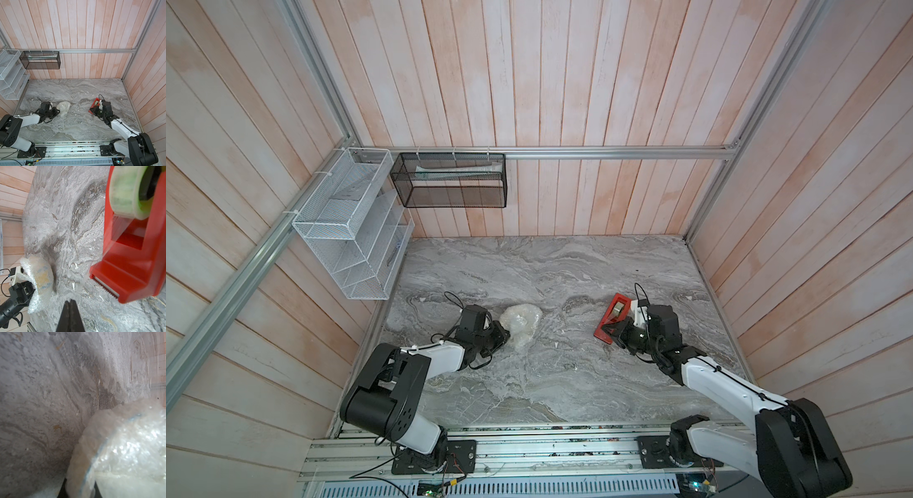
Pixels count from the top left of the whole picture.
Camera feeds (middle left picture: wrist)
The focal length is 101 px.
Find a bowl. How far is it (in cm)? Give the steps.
Pixel: (43, 279)
Endpoints: (28, 257), (45, 307)
Span in pixels = √((45 - 28)² + (307 - 257)²) = 53 px
True span ≈ 15.1 cm
Depth = focal length × true span / span in pixels = 101 × 15.1 / 53 = 28.8 cm
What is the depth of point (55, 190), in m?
0.316
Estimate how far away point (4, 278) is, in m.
0.683
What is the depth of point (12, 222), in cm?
77.5
